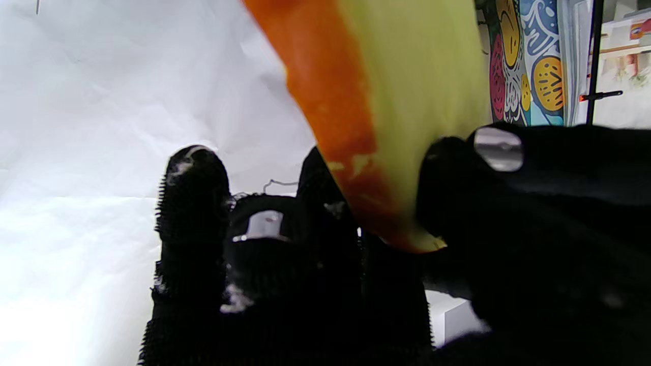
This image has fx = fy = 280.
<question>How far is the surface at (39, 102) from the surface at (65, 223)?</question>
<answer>From the surface at (39, 102) to the surface at (65, 223) it is 233 mm.</answer>
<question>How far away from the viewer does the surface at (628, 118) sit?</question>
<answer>From the lens, the surface at (628, 118) is about 1943 mm away.</answer>
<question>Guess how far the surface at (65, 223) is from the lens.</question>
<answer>In this image, the depth of the surface at (65, 223) is roughly 547 mm.</answer>
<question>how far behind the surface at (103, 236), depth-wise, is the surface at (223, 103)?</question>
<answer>Compared with the surface at (103, 236), the surface at (223, 103) is farther from the lens by 111 mm.</answer>
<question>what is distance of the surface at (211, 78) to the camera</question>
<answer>The picture puts the surface at (211, 78) at a depth of 679 mm.</answer>
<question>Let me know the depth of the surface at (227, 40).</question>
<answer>The distance from the camera to the surface at (227, 40) comes out to 692 mm.</answer>
